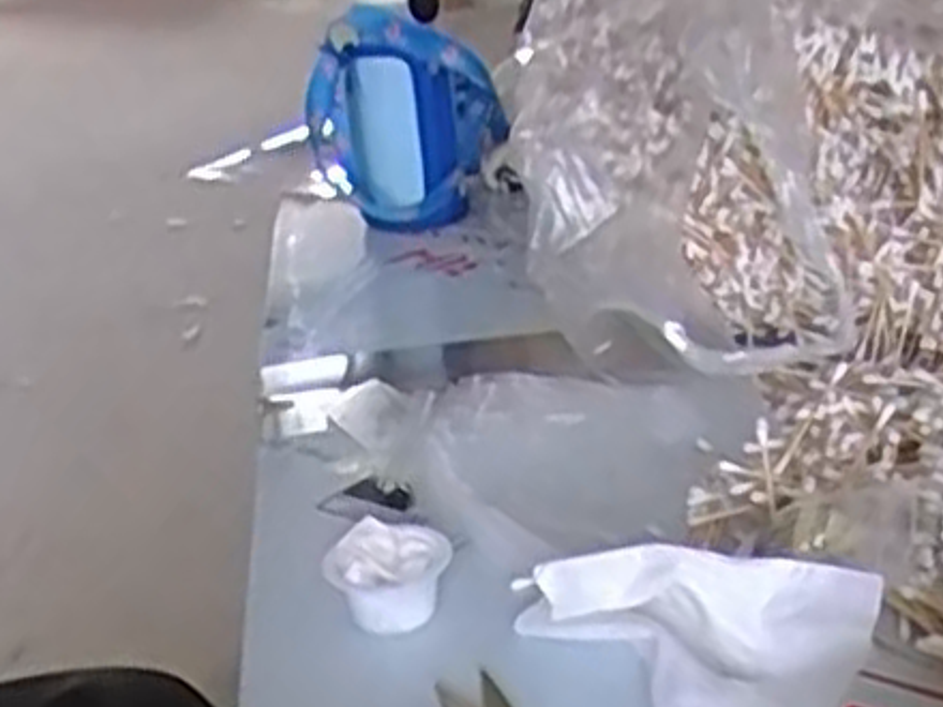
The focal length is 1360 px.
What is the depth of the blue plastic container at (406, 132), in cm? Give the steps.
Edge pixels: (393, 7), (393, 231)
Actual size ≈ 19.3 cm
Size in pixels = 231 - 7 = 224 px
Depth = focal length · actual size / size in pixels = 1360 · 19.3 / 224 = 117.2 cm
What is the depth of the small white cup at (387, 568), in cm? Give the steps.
Edge pixels: (321, 564), (449, 564)
Actual size ≈ 5.6 cm
Size in pixels = 449 - 321 = 128 px
Depth = focal length · actual size / size in pixels = 1360 · 5.6 / 128 = 59.5 cm
